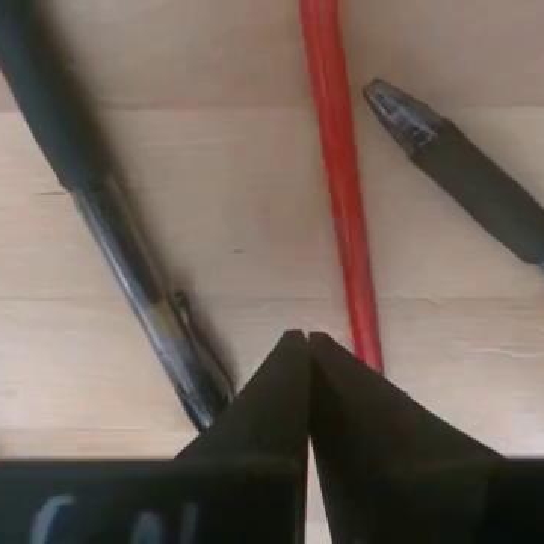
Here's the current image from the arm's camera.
Relative to the end effector, the dark rubber grip sleeve at (449, 159) falls on the right.
Measured from the fingertips, the red pencil is 2 centimeters away.
On the wrist cam picture, the dark rubber grip sleeve at (449, 159) is away from where the fingers aim, vertically, by 4 centimeters up.
